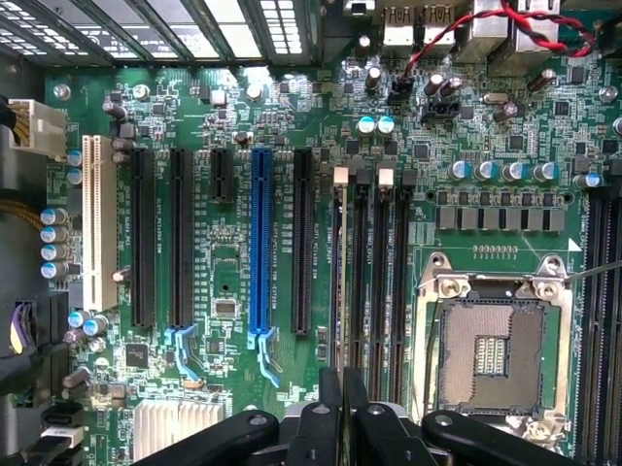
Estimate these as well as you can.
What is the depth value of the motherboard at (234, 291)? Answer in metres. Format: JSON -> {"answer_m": 0.198}
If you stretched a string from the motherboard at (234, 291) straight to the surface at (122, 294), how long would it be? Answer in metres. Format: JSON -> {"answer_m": 0.060}
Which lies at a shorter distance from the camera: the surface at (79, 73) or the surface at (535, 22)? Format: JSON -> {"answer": "surface at (535, 22)"}
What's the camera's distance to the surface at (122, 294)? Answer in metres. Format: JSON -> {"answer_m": 0.200}
